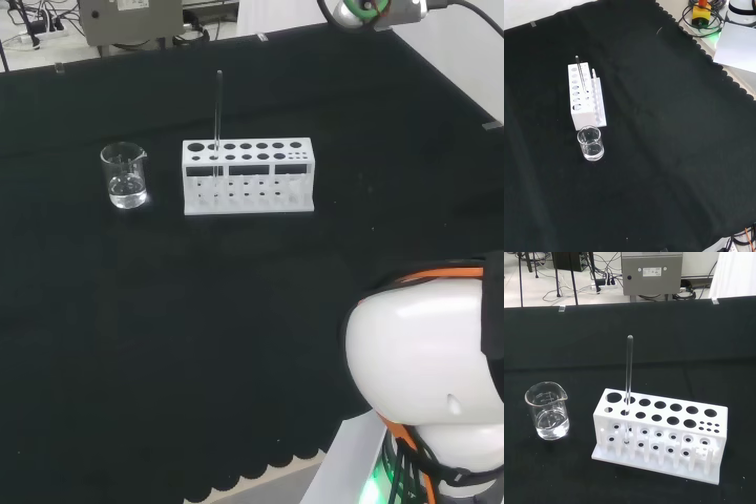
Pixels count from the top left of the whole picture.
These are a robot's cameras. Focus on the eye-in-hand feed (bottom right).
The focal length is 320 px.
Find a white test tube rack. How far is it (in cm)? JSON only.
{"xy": [664, 433], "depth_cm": 55.6}
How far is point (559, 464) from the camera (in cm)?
59.1
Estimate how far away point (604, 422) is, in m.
0.575
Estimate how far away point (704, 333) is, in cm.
91.1
